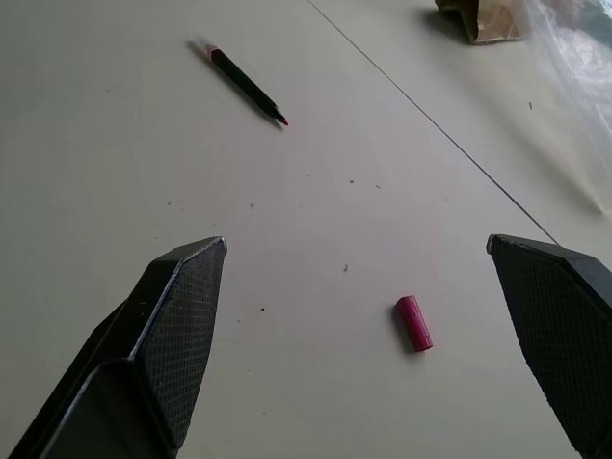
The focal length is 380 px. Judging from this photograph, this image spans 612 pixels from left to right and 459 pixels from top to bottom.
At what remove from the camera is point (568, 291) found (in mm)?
71

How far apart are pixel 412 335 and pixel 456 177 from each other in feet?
0.50

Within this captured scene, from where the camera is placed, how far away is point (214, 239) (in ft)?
0.31

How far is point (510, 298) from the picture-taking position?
0.311 ft

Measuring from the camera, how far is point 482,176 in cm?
31.9

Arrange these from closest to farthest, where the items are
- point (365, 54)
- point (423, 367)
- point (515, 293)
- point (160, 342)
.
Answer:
point (160, 342)
point (515, 293)
point (423, 367)
point (365, 54)

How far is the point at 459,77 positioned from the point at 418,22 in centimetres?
10.9

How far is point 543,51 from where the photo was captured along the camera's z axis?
346mm

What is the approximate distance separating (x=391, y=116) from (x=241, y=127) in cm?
14.0

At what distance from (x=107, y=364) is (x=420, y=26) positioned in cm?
50.1

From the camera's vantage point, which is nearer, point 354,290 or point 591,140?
point 354,290

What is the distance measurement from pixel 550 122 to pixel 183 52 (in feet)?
1.20

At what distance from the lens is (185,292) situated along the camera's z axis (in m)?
0.07

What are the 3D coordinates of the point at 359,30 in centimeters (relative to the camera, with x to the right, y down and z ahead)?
(6.1, -22.4, 42.6)

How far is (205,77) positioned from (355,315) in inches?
9.49

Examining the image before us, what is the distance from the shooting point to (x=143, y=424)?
0.06 metres

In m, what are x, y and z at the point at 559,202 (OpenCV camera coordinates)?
(0.212, -0.022, 0.317)

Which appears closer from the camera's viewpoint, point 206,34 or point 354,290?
point 354,290

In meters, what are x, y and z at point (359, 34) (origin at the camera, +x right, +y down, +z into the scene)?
(0.060, -0.217, 0.420)

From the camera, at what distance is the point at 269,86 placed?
1.109ft

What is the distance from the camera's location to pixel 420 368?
21.0cm

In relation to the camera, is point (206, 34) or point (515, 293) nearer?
point (515, 293)

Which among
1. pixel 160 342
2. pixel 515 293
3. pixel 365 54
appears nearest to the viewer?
pixel 160 342
